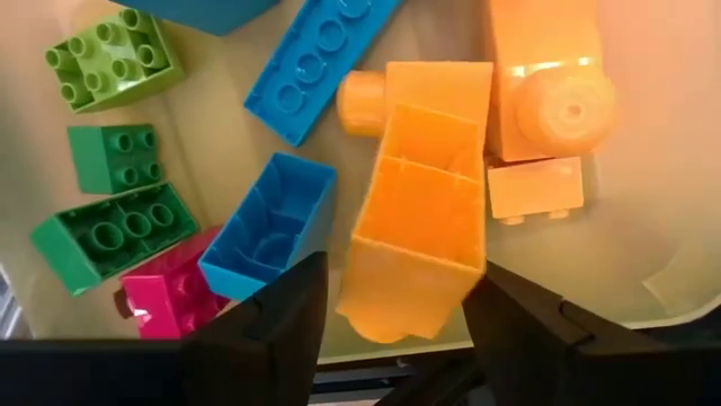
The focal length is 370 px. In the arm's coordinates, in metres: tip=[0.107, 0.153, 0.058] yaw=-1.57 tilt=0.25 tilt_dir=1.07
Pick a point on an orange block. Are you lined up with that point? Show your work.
Orange block: at (418, 226)
Where the gripper would land: (397, 267)
Gap right in the image ≈ 0.006 m
Gap up in the image ≈ 0.014 m
Image right, in the arm's axes = (cos(yaw), sin(yaw)) = (cos(-1.57), sin(-1.57)) = (0.001, -1.000)
Image up, in the arm's axes = (-sin(yaw), cos(yaw)) = (1.000, 0.001)
Move = gap right * image right + gap up * image up = 0.006 * (0.001, -1.000) + 0.014 * (1.000, 0.001) = (0.014, -0.006) m
Goal = tip + move = (0.107, 0.153) + (0.014, -0.006) = (0.121, 0.147) m
Distance to move = sqrt(0.014^2 + (-0.006)^2) = 0.015 m
Lined up (within 0.02 m)? 0.015 < 0.02, so yes
